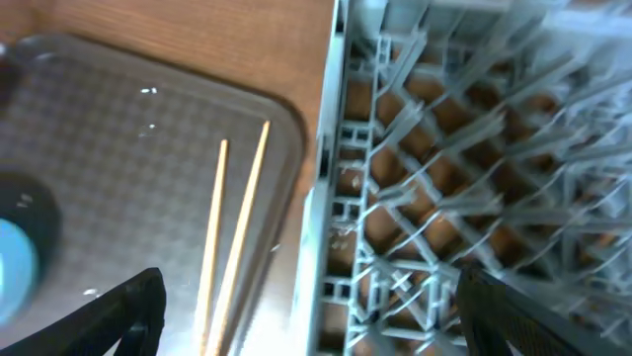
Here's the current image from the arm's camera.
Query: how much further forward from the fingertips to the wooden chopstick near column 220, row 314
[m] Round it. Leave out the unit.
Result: 0.13
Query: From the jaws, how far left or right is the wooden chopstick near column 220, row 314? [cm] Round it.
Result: left by 8
